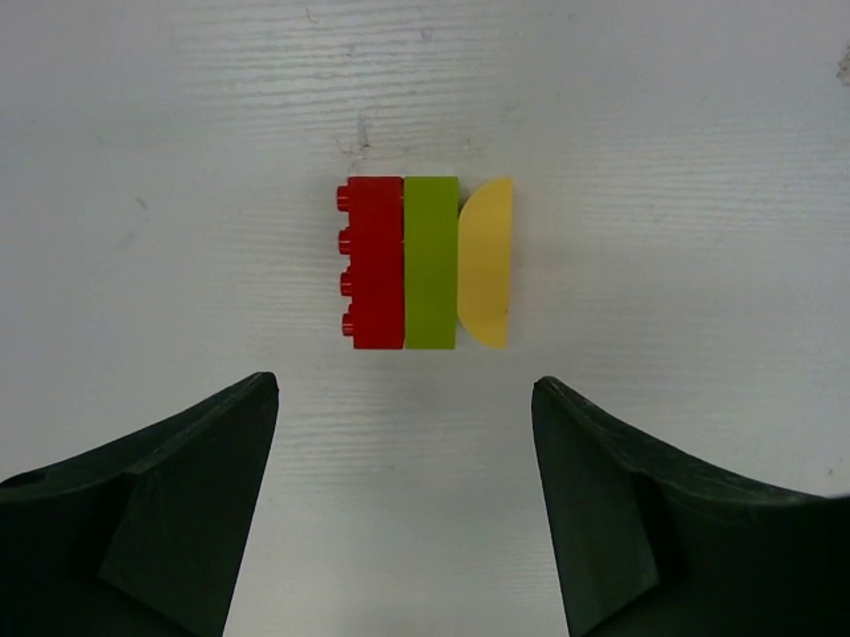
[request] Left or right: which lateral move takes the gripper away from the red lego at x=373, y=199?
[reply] Right.
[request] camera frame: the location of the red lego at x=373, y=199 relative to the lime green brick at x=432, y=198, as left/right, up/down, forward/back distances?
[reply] Left by 2 cm, down by 0 cm, forward by 0 cm.
